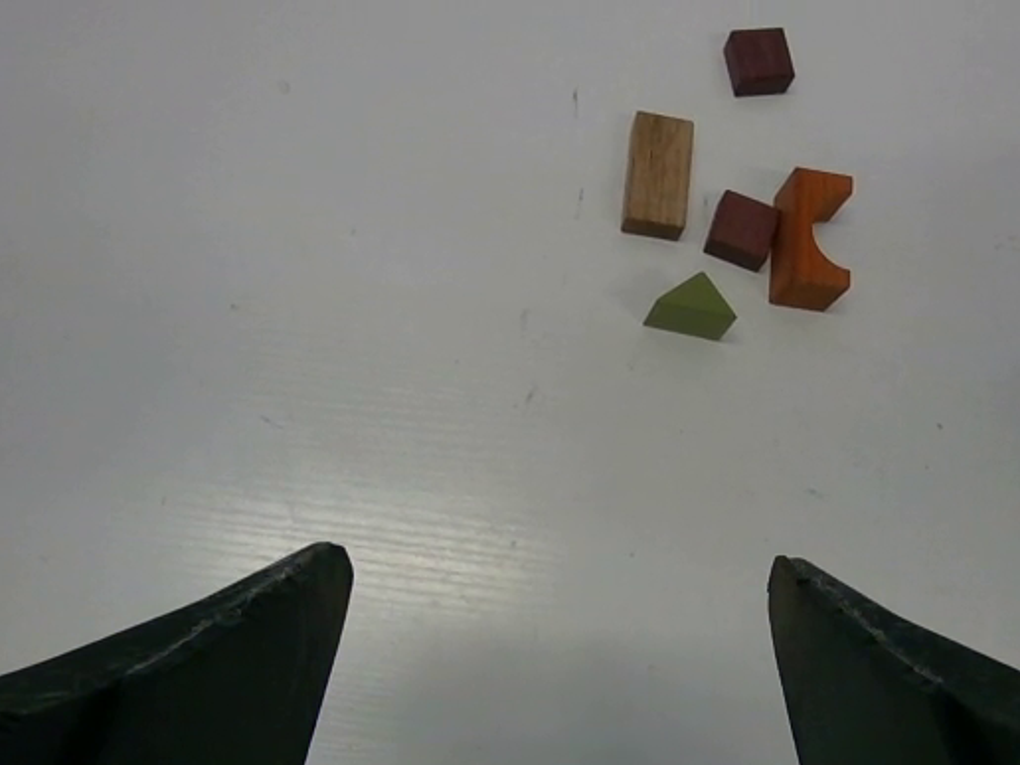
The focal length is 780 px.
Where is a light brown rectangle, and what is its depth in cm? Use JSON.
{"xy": [661, 139], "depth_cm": 37.9}
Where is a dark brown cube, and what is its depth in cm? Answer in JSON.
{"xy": [758, 58], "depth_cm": 39.6}
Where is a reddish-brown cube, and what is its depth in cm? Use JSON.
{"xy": [740, 236], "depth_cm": 37.6}
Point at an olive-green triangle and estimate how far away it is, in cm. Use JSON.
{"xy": [692, 307], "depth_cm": 35.1}
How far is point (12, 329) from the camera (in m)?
0.34
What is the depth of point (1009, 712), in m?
0.07
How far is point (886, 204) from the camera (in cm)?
40.7
